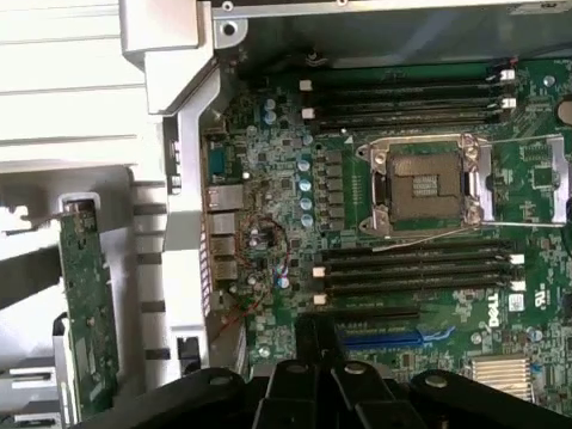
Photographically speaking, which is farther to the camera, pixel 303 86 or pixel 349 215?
pixel 349 215

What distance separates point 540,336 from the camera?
363 millimetres

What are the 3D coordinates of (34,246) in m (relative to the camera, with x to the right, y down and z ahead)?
(-0.200, 0.026, 0.367)

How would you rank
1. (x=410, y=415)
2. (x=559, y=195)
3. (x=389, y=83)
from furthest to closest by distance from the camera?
(x=389, y=83) → (x=559, y=195) → (x=410, y=415)

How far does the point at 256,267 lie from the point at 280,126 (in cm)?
10.8

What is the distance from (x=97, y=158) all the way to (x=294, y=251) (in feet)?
0.57

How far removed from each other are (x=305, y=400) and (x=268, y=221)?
268 mm

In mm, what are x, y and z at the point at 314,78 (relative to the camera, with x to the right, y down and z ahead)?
(21, -102, 351)

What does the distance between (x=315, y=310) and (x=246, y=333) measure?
0.06 meters

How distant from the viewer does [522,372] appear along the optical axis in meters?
0.36

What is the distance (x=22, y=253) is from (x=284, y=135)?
0.23 m

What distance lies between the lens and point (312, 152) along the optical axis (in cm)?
35.7

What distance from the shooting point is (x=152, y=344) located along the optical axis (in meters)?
0.38

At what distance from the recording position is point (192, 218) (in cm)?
21.9

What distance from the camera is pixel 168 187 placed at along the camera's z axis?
0.725ft

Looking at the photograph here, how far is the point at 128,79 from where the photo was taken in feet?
1.20

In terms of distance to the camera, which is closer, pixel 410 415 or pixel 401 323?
pixel 410 415

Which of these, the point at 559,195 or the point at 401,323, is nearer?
the point at 559,195

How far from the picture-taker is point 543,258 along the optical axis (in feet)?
1.21

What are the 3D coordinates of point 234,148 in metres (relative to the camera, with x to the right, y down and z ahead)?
(-0.039, -0.050, 0.356)

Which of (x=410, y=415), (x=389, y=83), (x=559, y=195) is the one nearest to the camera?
(x=410, y=415)

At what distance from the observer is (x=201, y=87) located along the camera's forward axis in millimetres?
218

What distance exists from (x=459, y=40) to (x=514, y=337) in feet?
0.75
